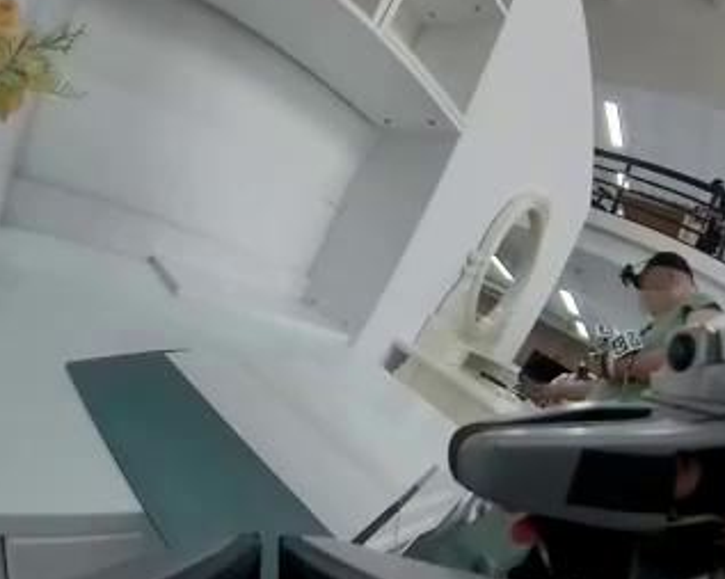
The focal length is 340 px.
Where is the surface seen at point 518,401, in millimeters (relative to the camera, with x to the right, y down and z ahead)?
(680, 448, 1420)

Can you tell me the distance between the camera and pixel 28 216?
421 millimetres

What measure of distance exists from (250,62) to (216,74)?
0.08 metres

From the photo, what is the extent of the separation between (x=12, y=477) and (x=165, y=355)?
164mm

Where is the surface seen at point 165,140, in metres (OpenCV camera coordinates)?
(-0.349, -0.297, 0.574)

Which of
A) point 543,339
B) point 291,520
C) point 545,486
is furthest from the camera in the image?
point 543,339

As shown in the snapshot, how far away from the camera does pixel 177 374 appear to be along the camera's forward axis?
233 millimetres

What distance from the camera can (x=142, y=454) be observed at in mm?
143

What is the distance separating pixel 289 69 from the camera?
69.7cm

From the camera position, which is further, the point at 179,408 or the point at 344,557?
the point at 179,408

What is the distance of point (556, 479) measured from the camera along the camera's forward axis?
99mm

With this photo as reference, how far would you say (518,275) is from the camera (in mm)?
1855

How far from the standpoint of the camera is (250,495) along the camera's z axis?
159 millimetres

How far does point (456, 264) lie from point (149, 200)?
111.3 cm

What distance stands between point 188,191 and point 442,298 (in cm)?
105.4

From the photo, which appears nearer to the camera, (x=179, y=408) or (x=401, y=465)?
(x=179, y=408)

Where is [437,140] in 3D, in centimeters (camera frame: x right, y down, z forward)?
(17.1, -32.6, 77.2)

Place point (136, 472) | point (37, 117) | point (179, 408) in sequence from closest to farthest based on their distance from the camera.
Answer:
point (136, 472) → point (179, 408) → point (37, 117)

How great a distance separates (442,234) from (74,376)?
1.21 m

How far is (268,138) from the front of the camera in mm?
719

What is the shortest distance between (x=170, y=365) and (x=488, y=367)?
5.267 feet

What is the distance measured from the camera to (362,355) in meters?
0.73

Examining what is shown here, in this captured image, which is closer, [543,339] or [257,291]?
[257,291]
